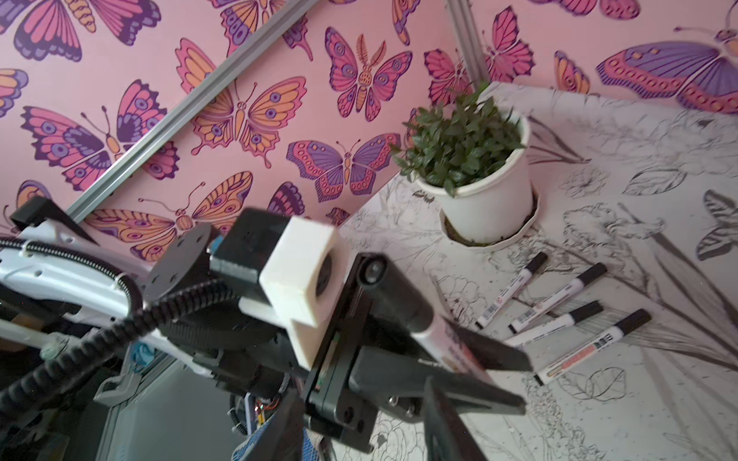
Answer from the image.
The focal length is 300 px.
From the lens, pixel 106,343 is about 0.109 metres away.
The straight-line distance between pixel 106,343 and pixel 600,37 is 0.715 metres.
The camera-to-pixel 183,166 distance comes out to 0.625 metres.
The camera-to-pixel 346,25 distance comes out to 0.639 metres.
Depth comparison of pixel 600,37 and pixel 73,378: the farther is pixel 600,37.
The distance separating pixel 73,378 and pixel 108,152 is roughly 0.637 metres.
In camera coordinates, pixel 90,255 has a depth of 0.283 metres.
